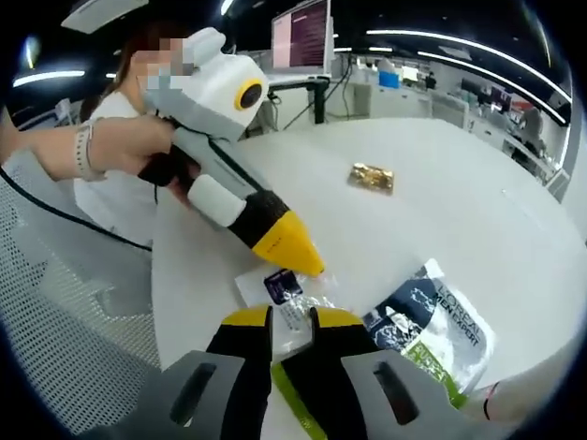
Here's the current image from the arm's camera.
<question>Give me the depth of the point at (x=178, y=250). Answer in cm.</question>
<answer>18.1cm</answer>
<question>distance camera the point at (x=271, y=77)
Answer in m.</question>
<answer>0.409m</answer>
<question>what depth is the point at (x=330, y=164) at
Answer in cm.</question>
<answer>29.9cm</answer>
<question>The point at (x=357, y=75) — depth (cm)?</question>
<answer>247.9cm</answer>
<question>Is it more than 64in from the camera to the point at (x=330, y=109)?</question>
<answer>yes</answer>
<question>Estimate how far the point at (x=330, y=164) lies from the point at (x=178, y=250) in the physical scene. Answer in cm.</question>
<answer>24.5cm</answer>
